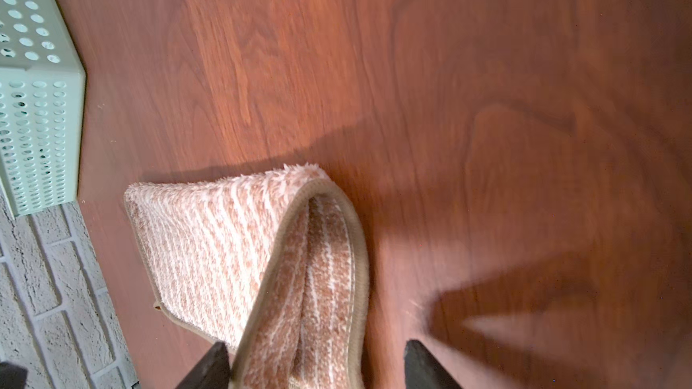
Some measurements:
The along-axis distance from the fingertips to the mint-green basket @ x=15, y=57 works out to 21.3 cm.
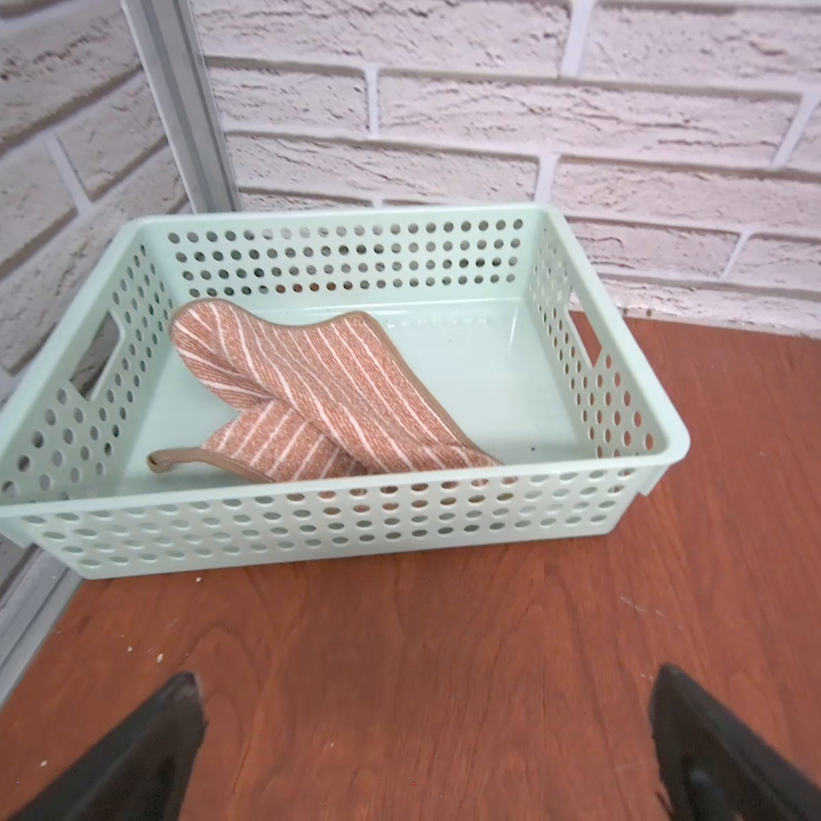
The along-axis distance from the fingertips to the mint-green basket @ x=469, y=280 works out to 35.1 cm.
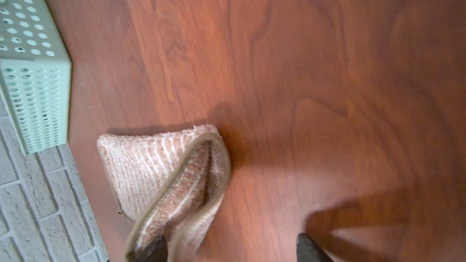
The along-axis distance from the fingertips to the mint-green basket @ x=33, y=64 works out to 21.1 cm.
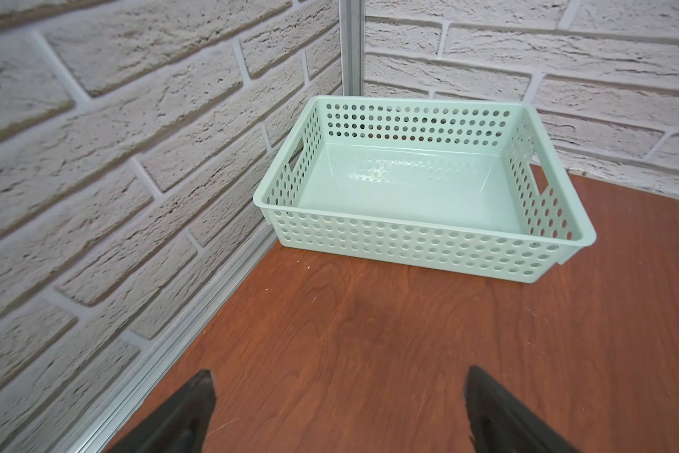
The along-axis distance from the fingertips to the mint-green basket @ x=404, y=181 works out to 33.5 cm.
